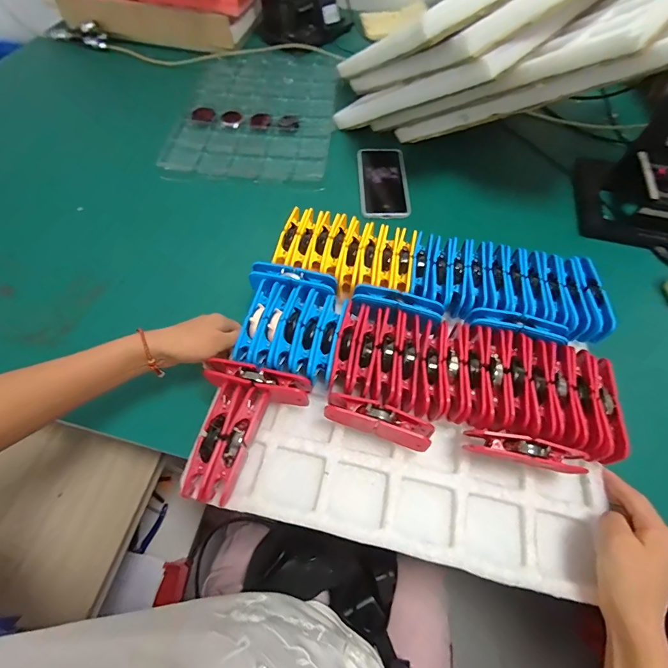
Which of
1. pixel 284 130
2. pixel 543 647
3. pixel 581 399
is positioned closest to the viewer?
pixel 581 399

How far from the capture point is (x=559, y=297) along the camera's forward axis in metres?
0.441

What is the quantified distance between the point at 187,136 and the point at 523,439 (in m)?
0.749

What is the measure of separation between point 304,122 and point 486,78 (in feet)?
1.254

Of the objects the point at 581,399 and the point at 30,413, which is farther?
the point at 581,399

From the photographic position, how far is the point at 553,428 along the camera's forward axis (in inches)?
14.02

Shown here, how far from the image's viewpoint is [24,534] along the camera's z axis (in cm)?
45.2

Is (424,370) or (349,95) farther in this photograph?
(349,95)

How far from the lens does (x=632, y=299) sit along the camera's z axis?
567 mm

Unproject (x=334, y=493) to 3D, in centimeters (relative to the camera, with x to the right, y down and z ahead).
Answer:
(0.1, 16.6, 37.2)

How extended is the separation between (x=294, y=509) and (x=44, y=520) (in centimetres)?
34.9

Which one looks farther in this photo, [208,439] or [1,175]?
[1,175]

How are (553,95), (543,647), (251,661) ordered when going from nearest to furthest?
(251,661) → (553,95) → (543,647)

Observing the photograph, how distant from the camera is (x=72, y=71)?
87.9 centimetres

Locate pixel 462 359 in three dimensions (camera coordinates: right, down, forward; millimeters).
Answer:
(140, 28, 390)

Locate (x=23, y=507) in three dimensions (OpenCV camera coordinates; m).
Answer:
(-0.404, 0.226, 0.468)

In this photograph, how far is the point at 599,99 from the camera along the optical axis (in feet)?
2.449

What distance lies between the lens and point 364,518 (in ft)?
1.181

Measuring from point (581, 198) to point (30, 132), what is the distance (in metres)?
1.250

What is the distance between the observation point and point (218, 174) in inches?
25.53

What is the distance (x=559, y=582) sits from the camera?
0.329 meters

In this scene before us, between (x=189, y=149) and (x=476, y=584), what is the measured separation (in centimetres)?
129.1

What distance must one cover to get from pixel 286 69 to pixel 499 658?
1.533 metres
